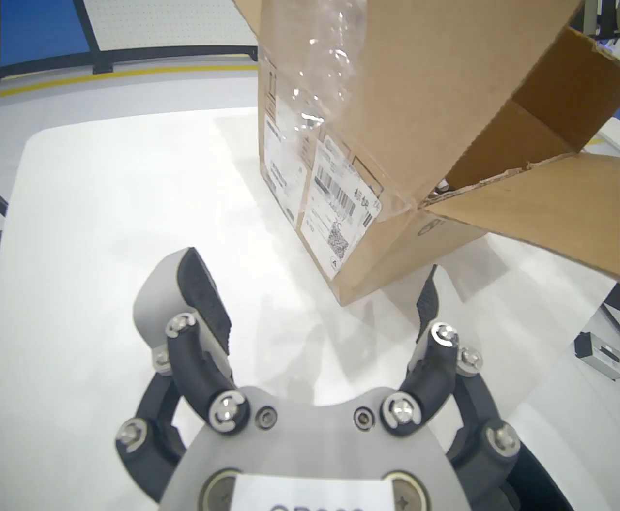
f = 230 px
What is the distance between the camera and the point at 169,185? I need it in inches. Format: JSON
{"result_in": 12.0}

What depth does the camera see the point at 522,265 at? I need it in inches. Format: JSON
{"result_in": 13.7}

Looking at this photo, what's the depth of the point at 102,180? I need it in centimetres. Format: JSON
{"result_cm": 28.8}

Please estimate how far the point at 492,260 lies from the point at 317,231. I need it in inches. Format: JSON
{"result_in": 11.2}

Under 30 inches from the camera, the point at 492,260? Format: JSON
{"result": true}

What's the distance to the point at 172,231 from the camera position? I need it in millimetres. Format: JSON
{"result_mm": 271}

